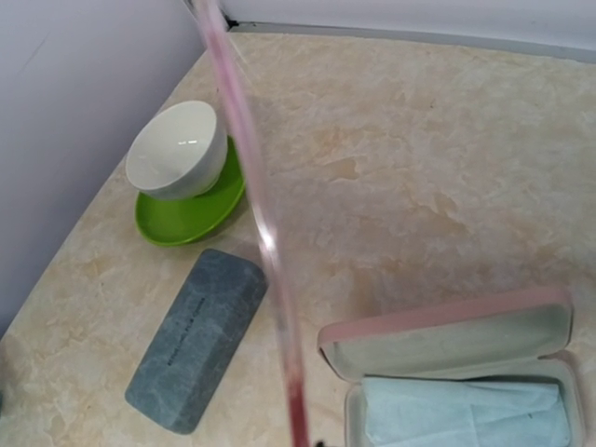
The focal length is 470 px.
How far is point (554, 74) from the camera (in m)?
0.43
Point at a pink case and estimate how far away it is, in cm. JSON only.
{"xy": [501, 334], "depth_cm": 28.0}
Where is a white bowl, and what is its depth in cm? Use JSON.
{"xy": [177, 155], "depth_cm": 54.2}
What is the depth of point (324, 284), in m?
0.41
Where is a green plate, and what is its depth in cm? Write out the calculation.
Location: (166, 223)
Opposite edges: (140, 233), (241, 172)
Size in pixels = √((241 − 140)² + (233 − 172)²) = 118 px
True size ≈ 13.2 cm
Distance from the camera = focal length × true size / size in pixels = 470 × 13.2 / 118 = 52.6 cm
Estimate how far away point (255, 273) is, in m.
0.41
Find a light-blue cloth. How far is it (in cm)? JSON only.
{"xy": [411, 413], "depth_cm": 32.3}
